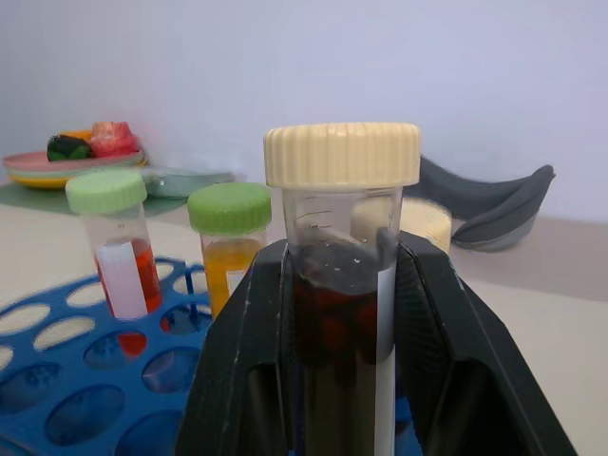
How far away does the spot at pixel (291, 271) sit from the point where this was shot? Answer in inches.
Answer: From the lens, the spot at pixel (291, 271) is about 3.2 inches away.
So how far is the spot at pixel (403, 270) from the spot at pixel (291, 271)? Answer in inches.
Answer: The Euclidean distance from the spot at pixel (403, 270) to the spot at pixel (291, 271) measures 0.9 inches.
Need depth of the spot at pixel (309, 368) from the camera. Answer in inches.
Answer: The camera's distance to the spot at pixel (309, 368) comes out to 3.2 inches.
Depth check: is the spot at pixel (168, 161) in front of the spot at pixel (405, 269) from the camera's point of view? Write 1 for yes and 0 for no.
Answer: 0
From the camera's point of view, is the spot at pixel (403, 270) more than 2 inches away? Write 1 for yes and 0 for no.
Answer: 1
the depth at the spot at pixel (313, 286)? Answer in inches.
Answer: The spot at pixel (313, 286) is at a depth of 3.0 inches.
